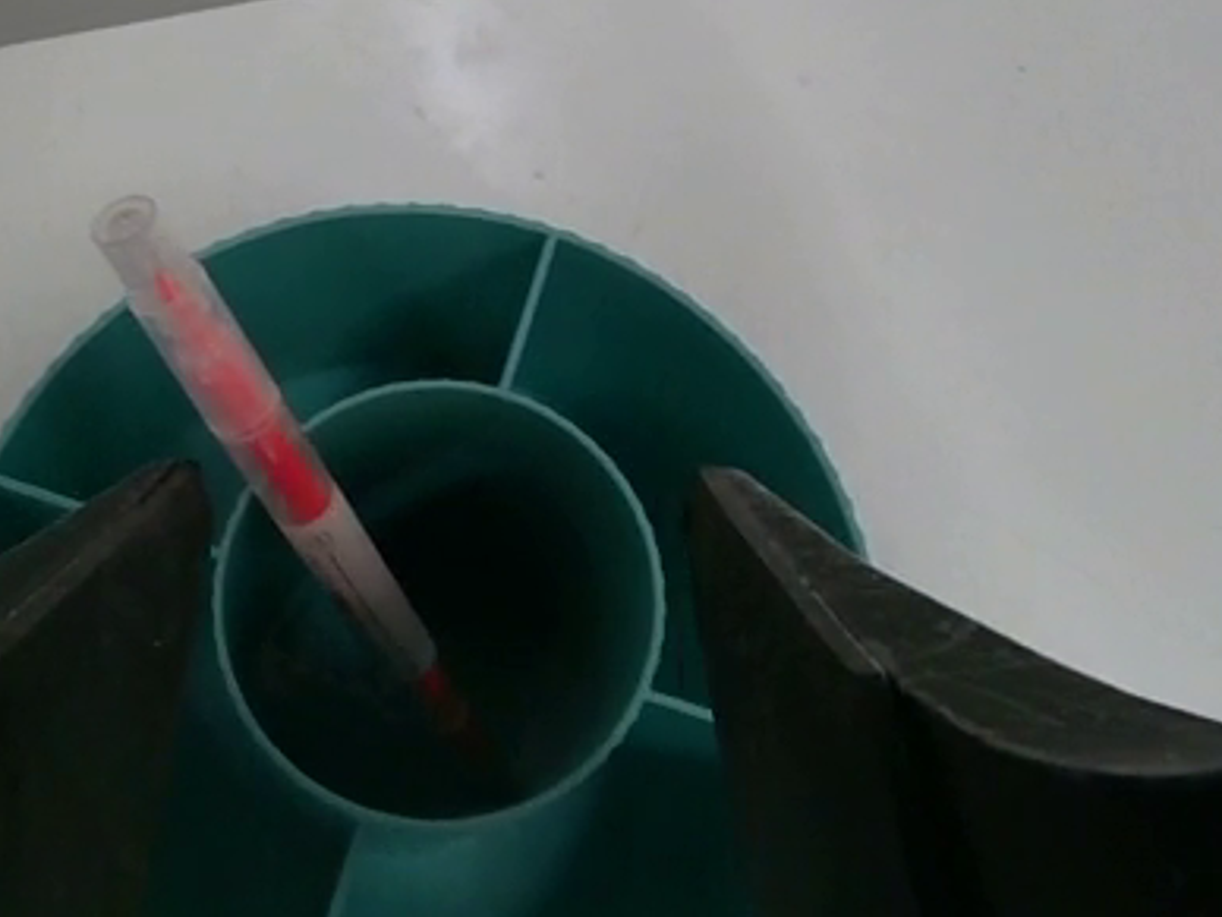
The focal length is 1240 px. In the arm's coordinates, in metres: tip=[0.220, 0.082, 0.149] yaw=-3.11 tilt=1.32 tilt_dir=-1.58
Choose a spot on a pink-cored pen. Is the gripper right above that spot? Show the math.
Pink-cored pen: at (171, 291)
Spot straight below the gripper: (371, 647)
Gap right in the image ≈ -0.033 m
Gap up in the image ≈ 0.019 m
Image right, in the arm's axes = (cos(yaw), sin(yaw)) = (cos(-3.11), sin(-3.11)) = (-1.000, -0.032)
Image up, in the arm's axes = (-sin(yaw), cos(yaw)) = (0.032, -1.000)
Move = gap right × image right + gap up × image up = -0.033 × (-1.000, -0.032) + 0.019 × (0.032, -1.000) = (0.034, -0.018) m
New position = tip + move = (0.220, 0.082) + (0.034, -0.018) = (0.254, 0.064) m
Distance to move = √(0.034² + (-0.018)²) = 0.038 m
Lined up (within 0.02 m)? 0.038 ≥ 0.02, so no
